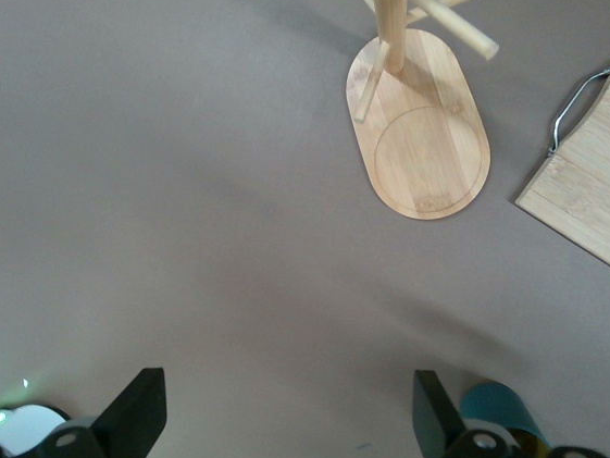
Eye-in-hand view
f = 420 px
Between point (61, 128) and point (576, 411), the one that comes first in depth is point (576, 411).
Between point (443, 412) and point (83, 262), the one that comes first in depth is point (443, 412).
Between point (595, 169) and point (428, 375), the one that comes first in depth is point (428, 375).
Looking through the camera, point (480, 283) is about 49.2 centimetres away.
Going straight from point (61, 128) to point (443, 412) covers 63.8 centimetres.
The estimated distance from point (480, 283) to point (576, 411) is 18.9 centimetres.
